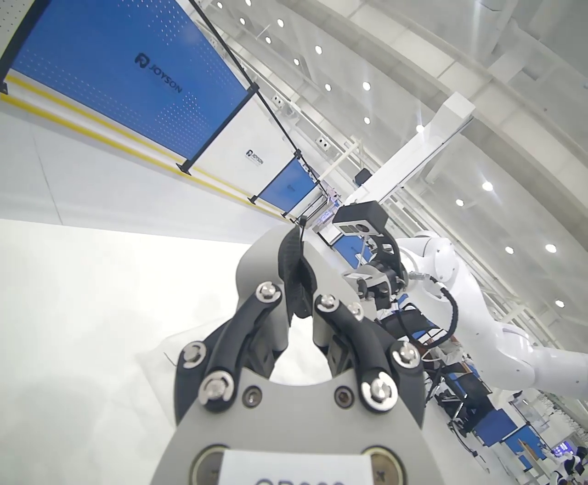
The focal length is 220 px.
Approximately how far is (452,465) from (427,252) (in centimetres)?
334.3

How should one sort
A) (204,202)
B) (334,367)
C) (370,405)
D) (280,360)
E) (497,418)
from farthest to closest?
(497,418)
(204,202)
(280,360)
(334,367)
(370,405)

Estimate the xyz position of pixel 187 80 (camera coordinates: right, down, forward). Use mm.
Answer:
(-882, -1282, 1663)

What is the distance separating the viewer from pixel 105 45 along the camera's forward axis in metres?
1.206

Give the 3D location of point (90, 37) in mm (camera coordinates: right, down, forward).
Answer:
(-1229, -1210, 1129)

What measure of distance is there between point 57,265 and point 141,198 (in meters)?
1.591

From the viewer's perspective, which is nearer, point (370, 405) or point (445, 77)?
point (370, 405)

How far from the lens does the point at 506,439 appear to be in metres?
3.289

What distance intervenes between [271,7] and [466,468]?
28.662 ft

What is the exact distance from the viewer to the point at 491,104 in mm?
3303

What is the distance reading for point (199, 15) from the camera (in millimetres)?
1518

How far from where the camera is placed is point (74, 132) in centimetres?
141.8

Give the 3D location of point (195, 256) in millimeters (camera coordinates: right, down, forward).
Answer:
(-196, 25, 415)

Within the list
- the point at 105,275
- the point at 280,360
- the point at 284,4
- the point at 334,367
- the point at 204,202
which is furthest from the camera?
the point at 284,4

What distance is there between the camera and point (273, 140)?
2747 millimetres

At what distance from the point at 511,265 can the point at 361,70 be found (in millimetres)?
5473

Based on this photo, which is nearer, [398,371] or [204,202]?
[398,371]

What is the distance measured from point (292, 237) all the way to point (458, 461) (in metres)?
3.806

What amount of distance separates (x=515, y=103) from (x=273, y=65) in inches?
198.19

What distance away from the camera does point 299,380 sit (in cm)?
38.4

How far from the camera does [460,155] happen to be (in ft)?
14.097

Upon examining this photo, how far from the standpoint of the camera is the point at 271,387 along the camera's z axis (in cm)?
5.9

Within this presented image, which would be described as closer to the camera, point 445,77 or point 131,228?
point 131,228
